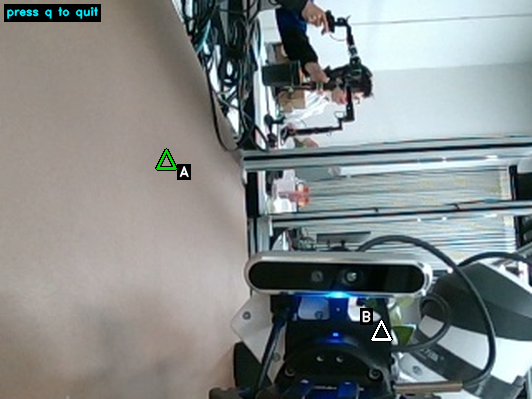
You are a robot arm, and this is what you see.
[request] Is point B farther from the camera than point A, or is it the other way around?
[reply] Point A is more distant.
